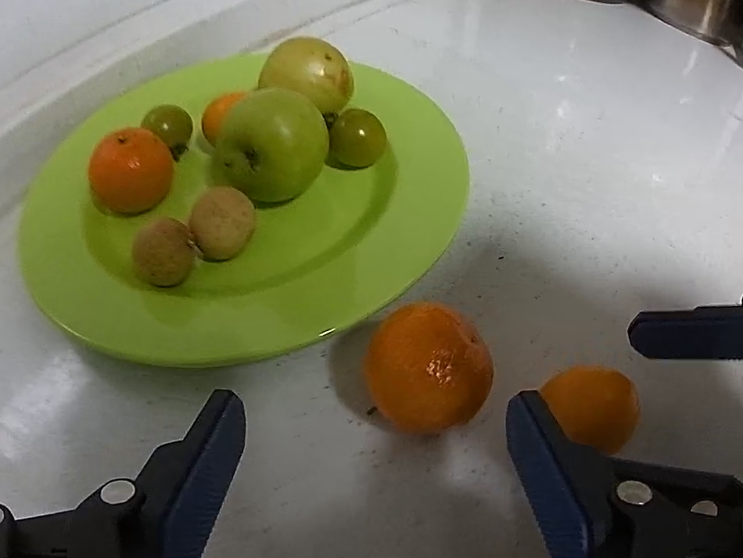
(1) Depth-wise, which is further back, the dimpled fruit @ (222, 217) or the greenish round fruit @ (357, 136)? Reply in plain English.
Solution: the greenish round fruit
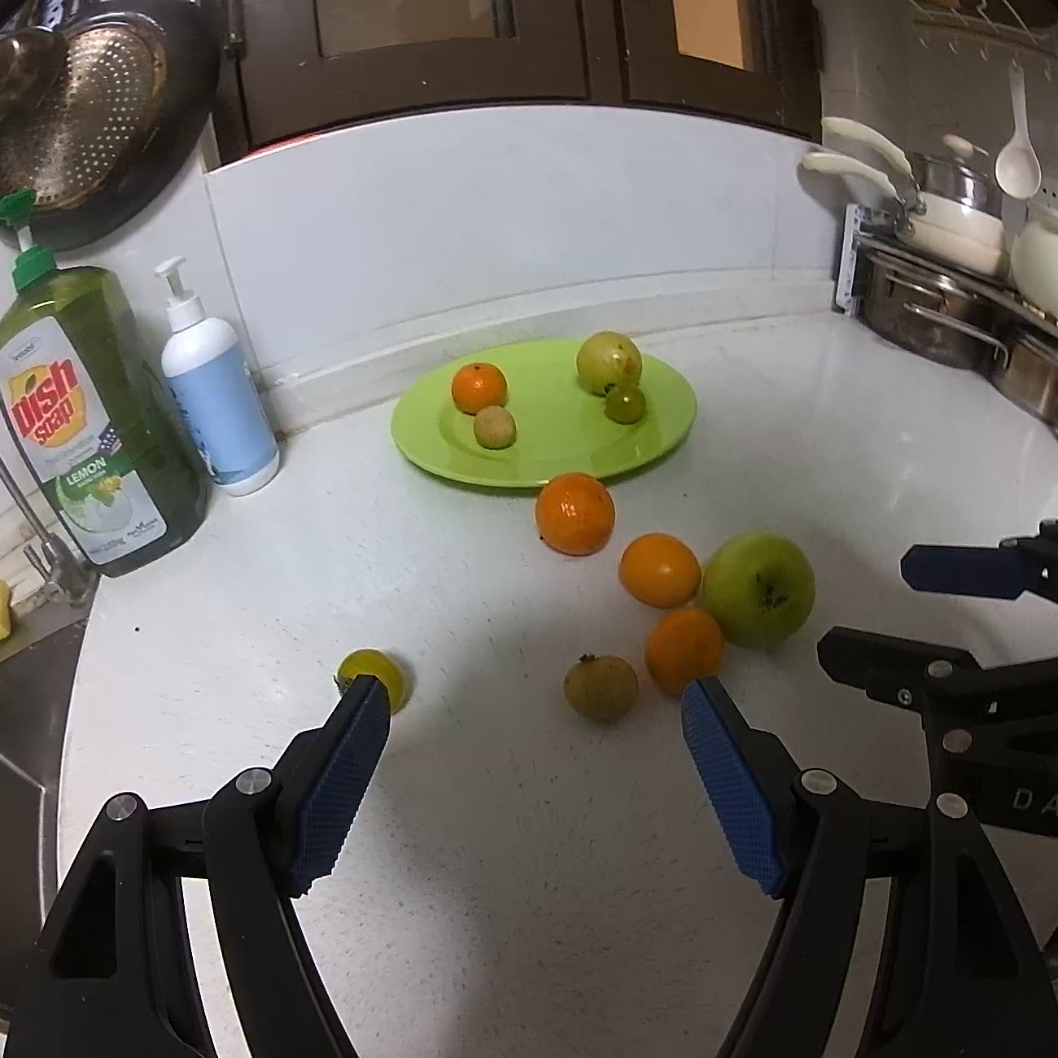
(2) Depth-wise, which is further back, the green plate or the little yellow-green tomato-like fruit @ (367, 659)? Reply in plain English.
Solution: the green plate
